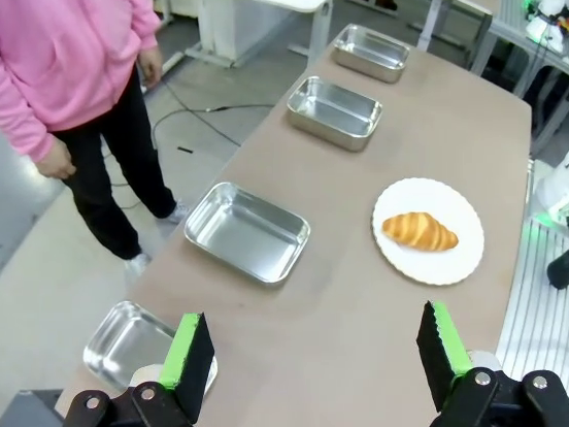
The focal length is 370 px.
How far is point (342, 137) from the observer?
732 mm

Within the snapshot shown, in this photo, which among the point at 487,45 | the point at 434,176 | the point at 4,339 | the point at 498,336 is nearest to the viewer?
the point at 498,336

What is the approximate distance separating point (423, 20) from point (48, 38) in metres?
2.911

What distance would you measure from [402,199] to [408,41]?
2271mm

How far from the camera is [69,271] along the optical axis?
1.516 meters

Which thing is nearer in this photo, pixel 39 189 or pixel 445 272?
pixel 445 272

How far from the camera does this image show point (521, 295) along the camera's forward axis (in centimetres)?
76.0

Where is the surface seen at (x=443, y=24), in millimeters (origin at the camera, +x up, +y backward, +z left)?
(1503, -2518, -1256)

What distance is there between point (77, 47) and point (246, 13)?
1593 mm

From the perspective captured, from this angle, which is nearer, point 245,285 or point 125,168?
point 245,285

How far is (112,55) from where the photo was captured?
751 millimetres

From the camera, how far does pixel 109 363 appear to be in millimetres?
511

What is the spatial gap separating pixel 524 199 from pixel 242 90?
1719mm

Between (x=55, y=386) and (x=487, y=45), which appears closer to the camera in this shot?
(x=55, y=386)

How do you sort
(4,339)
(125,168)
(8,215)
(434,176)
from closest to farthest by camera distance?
(434,176) < (125,168) < (4,339) < (8,215)

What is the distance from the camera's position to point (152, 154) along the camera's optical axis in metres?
1.240

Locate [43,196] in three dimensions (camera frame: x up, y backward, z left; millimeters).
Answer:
(94, -1700, 1276)

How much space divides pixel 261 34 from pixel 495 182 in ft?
6.368

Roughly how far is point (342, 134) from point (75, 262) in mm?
1409

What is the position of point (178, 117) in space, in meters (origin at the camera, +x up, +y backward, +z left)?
(0.534, -1.972, 0.585)

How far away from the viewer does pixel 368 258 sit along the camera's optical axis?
633 mm

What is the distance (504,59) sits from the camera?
90.71 inches

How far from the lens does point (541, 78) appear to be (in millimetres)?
2072
